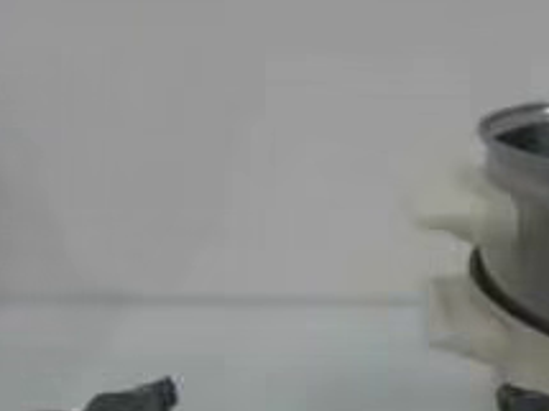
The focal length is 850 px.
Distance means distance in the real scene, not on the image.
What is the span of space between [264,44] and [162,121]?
11.6 centimetres

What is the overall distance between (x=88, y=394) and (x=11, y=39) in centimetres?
34.6

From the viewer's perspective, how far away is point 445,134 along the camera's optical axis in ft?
2.42

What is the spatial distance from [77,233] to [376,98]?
1.004 feet

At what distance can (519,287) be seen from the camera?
361 millimetres

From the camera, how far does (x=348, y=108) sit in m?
0.74

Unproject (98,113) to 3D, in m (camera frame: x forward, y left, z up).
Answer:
(0.775, 0.160, 0.084)

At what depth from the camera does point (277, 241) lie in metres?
0.78

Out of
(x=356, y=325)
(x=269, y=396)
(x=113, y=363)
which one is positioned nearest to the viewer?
(x=269, y=396)

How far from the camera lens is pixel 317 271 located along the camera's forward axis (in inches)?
30.42

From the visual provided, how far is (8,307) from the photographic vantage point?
777mm

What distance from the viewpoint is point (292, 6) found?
73.2 centimetres

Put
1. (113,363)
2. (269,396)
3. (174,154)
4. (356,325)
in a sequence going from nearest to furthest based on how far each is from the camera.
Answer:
(269,396), (113,363), (356,325), (174,154)

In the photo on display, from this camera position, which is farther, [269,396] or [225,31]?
[225,31]

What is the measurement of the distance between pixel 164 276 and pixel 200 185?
94 mm

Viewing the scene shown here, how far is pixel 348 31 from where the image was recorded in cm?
73.0

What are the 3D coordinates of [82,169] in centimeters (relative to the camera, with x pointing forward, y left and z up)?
(78.8, 17.7, 3.3)

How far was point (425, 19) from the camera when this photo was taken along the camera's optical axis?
2.359ft

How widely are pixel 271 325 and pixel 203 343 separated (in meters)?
0.06

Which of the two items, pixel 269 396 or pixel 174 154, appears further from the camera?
pixel 174 154

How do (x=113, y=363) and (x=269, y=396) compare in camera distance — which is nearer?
(x=269, y=396)

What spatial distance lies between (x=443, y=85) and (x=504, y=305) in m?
0.39

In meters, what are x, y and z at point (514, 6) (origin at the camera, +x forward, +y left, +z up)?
(0.707, -0.204, 0.169)
